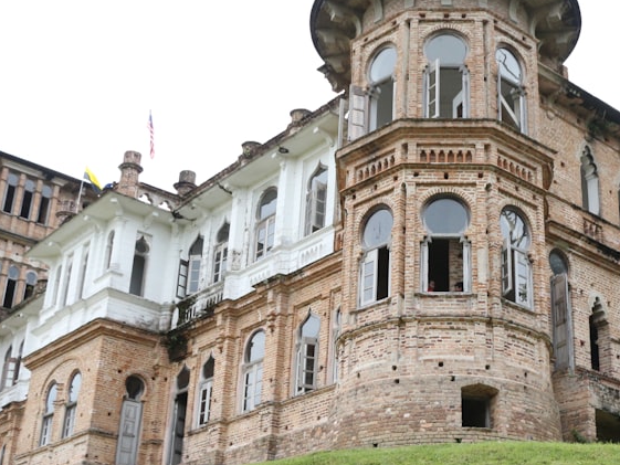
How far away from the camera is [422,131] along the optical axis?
20.6m

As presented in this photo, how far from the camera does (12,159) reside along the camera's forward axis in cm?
4119

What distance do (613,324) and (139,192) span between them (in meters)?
15.5

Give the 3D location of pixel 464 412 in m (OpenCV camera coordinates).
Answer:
(2.92, 3.40, 19.39)

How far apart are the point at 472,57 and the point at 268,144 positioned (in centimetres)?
670

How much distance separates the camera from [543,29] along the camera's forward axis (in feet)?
78.0

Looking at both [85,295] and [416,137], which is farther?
[85,295]

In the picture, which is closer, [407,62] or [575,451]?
[575,451]

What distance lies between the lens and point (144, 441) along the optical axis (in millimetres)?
26926

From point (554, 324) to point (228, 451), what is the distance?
8.16 meters

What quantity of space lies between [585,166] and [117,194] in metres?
12.4

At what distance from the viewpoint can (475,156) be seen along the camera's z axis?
66.8 ft

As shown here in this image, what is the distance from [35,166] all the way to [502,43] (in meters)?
24.6

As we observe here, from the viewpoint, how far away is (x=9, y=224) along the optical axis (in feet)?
132

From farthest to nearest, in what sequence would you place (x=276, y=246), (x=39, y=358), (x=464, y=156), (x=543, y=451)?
1. (x=39, y=358)
2. (x=276, y=246)
3. (x=464, y=156)
4. (x=543, y=451)

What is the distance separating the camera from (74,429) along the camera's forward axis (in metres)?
27.0

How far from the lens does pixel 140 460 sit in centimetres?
2659

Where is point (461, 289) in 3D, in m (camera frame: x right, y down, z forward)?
(2.93, 1.11, 19.95)

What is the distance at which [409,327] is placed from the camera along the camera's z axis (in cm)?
1898

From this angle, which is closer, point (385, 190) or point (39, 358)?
point (385, 190)

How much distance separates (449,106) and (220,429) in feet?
30.1

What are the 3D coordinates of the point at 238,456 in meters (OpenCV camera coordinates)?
(-1.62, 5.10, 23.75)

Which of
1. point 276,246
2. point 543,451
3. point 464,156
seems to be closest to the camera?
point 543,451
